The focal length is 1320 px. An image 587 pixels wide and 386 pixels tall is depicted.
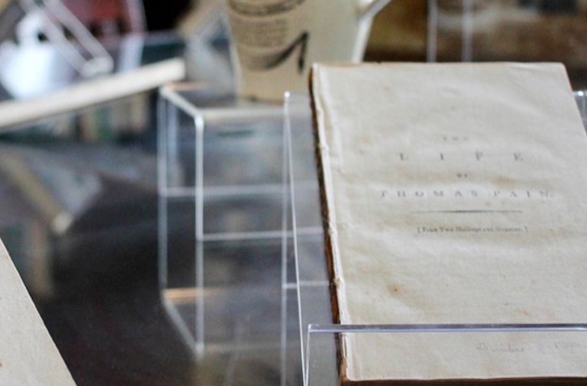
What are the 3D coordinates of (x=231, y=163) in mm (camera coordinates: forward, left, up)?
(1177, 55, 26)

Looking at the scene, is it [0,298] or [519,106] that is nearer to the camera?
[0,298]

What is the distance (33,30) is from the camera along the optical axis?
120 inches

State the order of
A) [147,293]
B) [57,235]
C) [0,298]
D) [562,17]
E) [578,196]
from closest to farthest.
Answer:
1. [0,298]
2. [578,196]
3. [147,293]
4. [57,235]
5. [562,17]

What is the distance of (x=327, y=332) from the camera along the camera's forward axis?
580 millimetres

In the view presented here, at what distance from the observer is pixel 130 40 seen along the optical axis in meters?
2.35

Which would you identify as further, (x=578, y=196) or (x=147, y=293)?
(x=147, y=293)

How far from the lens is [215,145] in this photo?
126 centimetres

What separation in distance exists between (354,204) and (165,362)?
129mm

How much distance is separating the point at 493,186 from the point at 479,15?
3.01 feet

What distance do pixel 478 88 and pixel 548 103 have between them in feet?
0.12

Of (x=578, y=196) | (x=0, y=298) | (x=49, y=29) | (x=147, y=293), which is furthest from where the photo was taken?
(x=49, y=29)

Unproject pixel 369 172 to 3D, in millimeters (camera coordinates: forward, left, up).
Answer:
(665, -38, 11)

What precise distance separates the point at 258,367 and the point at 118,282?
0.60 ft

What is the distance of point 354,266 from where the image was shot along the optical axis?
2.04 ft

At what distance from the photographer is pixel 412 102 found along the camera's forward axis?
2.30ft

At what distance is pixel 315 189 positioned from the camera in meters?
0.82

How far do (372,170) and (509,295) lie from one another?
0.31ft

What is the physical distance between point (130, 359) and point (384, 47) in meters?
1.33

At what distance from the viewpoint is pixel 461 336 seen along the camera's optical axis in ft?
1.99

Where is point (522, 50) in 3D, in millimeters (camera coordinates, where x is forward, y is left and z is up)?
(1514, -257, 161)

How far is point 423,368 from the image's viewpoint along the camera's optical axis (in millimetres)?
599

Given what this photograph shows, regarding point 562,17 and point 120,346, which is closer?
point 120,346
